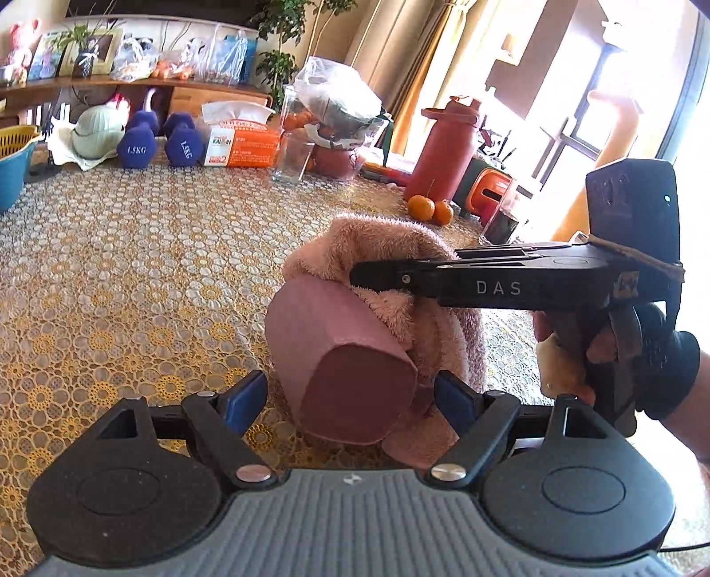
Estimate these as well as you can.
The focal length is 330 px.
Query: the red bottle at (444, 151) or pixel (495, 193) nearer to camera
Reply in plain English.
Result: Of the red bottle at (444, 151) and pixel (495, 193), the camera is closer to the red bottle at (444, 151).
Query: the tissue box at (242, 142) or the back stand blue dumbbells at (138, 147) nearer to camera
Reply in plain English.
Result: Of the tissue box at (242, 142) and the back stand blue dumbbells at (138, 147), the camera is closer to the back stand blue dumbbells.
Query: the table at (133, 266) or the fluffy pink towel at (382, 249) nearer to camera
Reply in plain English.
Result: Of the table at (133, 266) and the fluffy pink towel at (382, 249), the camera is closer to the fluffy pink towel.
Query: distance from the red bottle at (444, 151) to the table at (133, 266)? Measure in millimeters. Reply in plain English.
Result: The vector from the red bottle at (444, 151) to the table at (133, 266) has a length of 564 millimeters.
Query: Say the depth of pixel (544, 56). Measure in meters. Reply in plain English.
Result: The estimated depth of pixel (544, 56) from the camera is 1.673 meters.
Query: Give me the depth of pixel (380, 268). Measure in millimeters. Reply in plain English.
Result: The camera is separated from pixel (380, 268) by 176 millimeters.
